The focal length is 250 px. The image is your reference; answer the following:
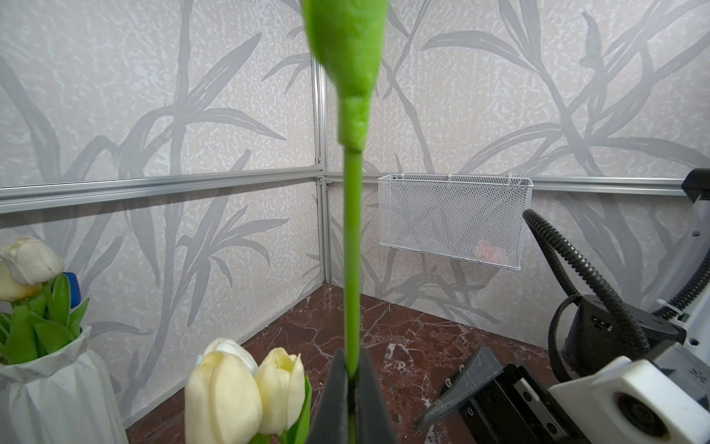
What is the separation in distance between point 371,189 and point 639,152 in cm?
60.5

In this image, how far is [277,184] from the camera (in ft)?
2.392

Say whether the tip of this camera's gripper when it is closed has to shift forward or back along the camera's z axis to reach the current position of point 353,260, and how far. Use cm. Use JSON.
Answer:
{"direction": "back", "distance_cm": 2.7}

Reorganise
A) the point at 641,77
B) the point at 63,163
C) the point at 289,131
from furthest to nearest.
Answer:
the point at 289,131 → the point at 641,77 → the point at 63,163

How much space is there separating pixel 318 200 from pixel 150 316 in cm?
54.1

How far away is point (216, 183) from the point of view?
1.751ft

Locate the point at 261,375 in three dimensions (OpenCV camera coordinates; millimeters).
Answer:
(-52, 81, 139)

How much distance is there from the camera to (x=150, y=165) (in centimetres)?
46.3

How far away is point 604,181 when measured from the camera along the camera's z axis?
0.514 metres

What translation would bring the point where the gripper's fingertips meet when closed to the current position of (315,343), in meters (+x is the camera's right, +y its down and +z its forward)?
(-0.096, 0.234, 0.528)

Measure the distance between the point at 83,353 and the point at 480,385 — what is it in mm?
430

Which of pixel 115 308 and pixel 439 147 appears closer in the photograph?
pixel 115 308

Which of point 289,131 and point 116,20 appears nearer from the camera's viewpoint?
point 116,20

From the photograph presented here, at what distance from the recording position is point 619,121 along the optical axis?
0.502 m

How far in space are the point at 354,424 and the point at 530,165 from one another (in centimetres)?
68.6

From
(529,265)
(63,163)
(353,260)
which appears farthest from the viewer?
(529,265)

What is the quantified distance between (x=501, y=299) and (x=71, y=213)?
916 mm

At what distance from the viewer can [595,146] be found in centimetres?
52.7

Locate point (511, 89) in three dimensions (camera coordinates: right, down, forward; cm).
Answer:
(36.8, -28.8, 58.0)

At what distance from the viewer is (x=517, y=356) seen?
57.2cm

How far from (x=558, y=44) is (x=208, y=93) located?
0.753 m

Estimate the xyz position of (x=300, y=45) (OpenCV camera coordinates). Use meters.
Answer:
(-0.160, -0.494, 0.748)

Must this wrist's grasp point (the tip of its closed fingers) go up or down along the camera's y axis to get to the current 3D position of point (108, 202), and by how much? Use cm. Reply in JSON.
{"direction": "up", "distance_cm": 8.0}

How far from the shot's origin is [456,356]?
1.888ft

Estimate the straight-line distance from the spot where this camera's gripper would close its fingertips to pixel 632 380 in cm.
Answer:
14.8

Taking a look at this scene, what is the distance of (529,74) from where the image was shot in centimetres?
55.8
